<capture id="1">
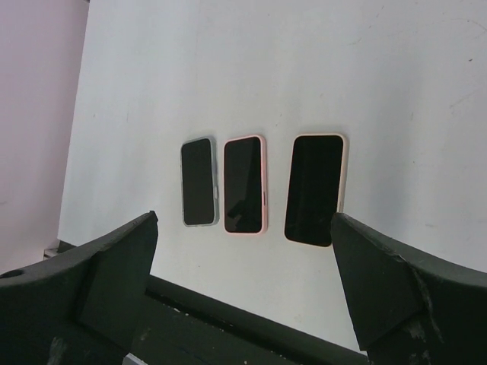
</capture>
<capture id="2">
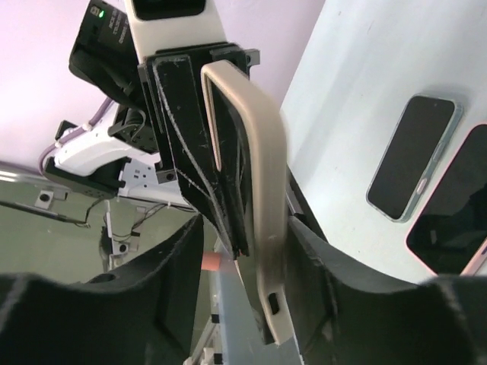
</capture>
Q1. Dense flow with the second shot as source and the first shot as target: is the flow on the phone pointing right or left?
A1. Left

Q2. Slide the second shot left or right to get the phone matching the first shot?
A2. Left

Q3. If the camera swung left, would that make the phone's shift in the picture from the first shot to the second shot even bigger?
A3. Yes

